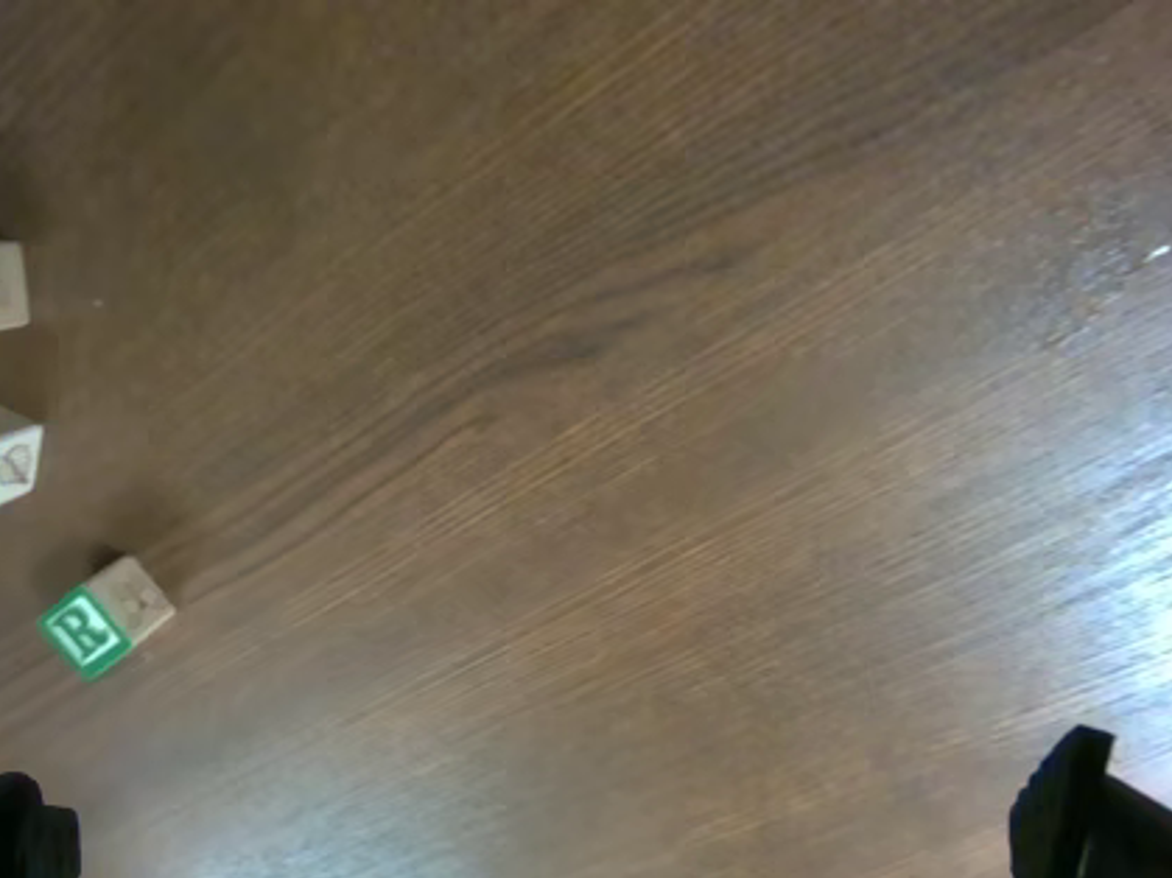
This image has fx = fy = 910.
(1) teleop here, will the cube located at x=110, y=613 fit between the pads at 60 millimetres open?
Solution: Yes
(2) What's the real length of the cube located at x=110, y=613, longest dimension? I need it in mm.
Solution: 41
